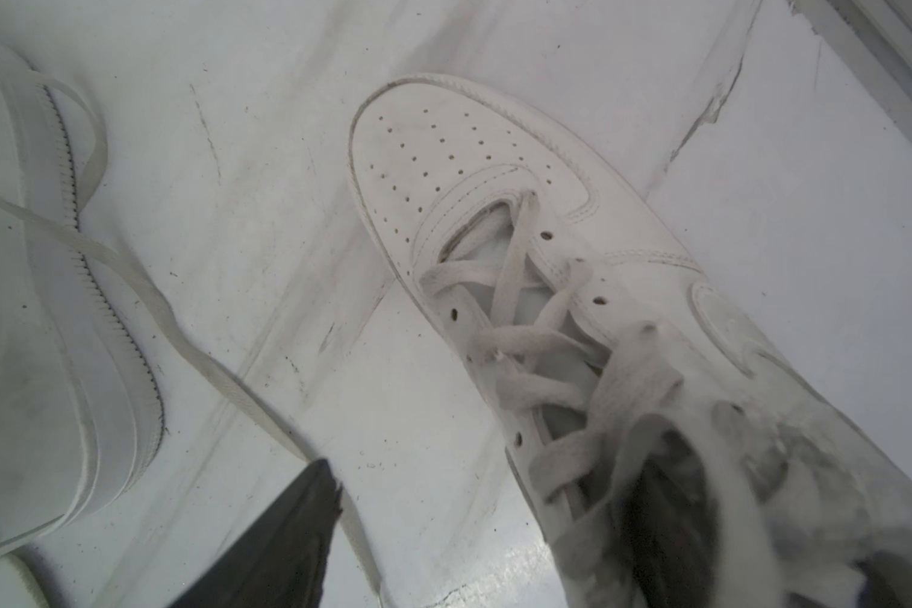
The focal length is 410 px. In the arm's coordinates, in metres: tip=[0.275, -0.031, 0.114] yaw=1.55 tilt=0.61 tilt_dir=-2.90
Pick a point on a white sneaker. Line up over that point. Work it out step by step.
White sneaker: pixel (46, 431)
Where the gripper would land: (521, 392)
Offset right in the image ≈ -0.231 m
Offset up in the image ≈ -0.021 m
Image right, in the arm's axes = (cos(yaw), sin(yaw)) = (cos(1.55), sin(1.55)) = (0.021, 1.000)
Image up, in the arm's axes = (-sin(yaw), cos(yaw)) = (-1.000, 0.021)
Move = offset right · image right + offset up · image up = -0.231 · (0.021, 1.000) + (-0.021) · (-1.000, 0.021) = (0.016, -0.231) m
Target = tip + move = (0.275, -0.031) + (0.016, -0.231) = (0.291, -0.262) m
Distance to move = √(0.016² + (-0.231)²) = 0.232 m
Lined up already (within 0.02 m)? 0.232 ≥ 0.02, so no
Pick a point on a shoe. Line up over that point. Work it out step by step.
Shoe: pixel (519, 225)
Where the gripper would land: (521, 392)
Offset right in the image ≈ 0.006 m
Offset up in the image ≈ 0.063 m
Image right, in the arm's axes = (cos(yaw), sin(yaw)) = (cos(1.55), sin(1.55)) = (0.021, 1.000)
Image up, in the arm's axes = (-sin(yaw), cos(yaw)) = (-1.000, 0.021)
Move = offset right · image right + offset up · image up = 0.006 · (0.021, 1.000) + 0.063 · (-1.000, 0.021) = (-0.063, 0.007) m
Target = tip + move = (0.275, -0.031) + (-0.063, 0.007) = (0.212, -0.024) m
Distance to move = √((-0.063)² + 0.007²) = 0.063 m
Lined up already (within 0.02 m)? 0.063 ≥ 0.02, so no
